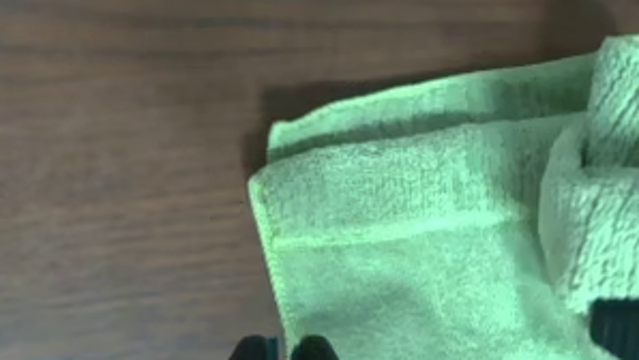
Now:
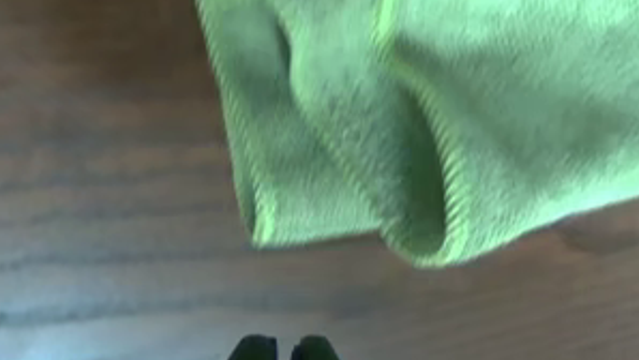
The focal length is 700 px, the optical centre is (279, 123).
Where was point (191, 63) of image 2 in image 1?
[267, 320]
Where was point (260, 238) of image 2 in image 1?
out of view
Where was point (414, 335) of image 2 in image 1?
out of view
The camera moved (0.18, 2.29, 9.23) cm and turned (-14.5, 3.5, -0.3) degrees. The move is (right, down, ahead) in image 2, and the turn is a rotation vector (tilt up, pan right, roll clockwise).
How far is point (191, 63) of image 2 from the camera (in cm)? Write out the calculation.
Same point in image 1: (267, 320)
Lens distortion: small
Corrected for the turn = (267, 320) rotated by (14.5, -3.5, 0.3) degrees = (225, 138)
Disparity in y = 138 − 63 = 75 px
Pixels from centre = 138 − 123 = 15 px
Depth = (focal length × move down − pixels from centre × move ahead) / disparity = (700 × 2.29 − 15 × 9.23) / 75 = (1603 − 138.45) / 75 = 1464.55 / 75 = 19.5 cm
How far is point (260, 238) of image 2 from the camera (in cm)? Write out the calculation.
Same point in image 1: out of view, so can't triangulate
Depth ≈ 18.2 cm
